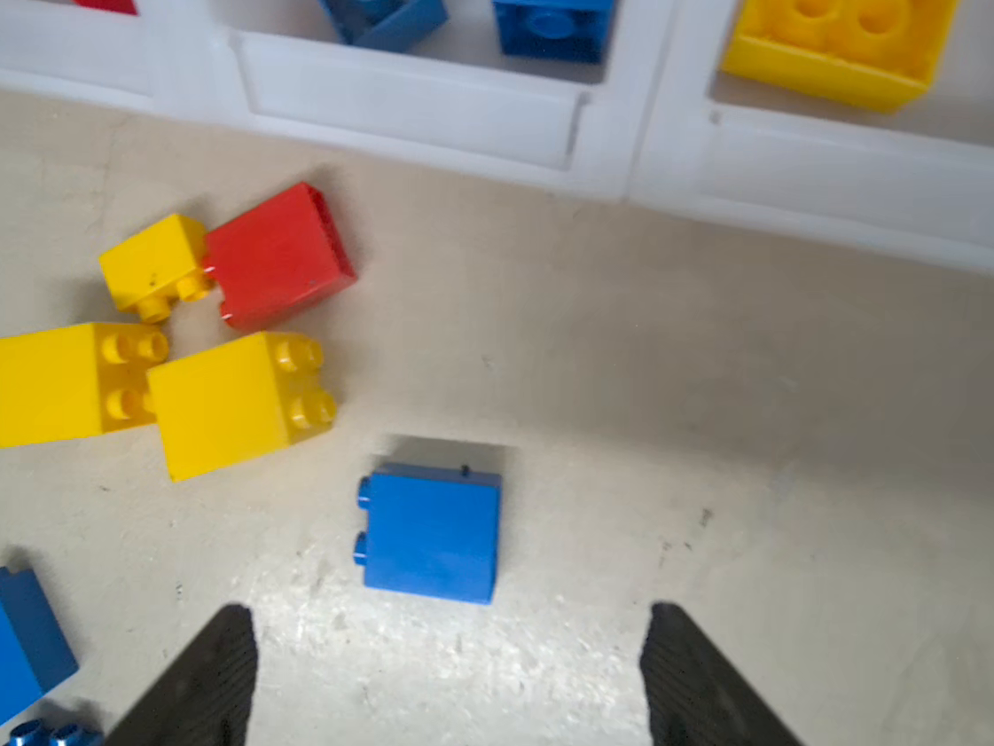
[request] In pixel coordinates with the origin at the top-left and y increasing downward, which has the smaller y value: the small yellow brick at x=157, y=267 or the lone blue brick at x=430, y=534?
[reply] The small yellow brick
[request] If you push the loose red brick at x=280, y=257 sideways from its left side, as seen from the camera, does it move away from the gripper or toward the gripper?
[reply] Toward the gripper
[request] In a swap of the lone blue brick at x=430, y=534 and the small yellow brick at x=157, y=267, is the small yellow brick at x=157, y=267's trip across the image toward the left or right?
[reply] Right
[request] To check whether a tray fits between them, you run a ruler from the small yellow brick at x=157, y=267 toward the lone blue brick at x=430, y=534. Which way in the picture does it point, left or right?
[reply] Right
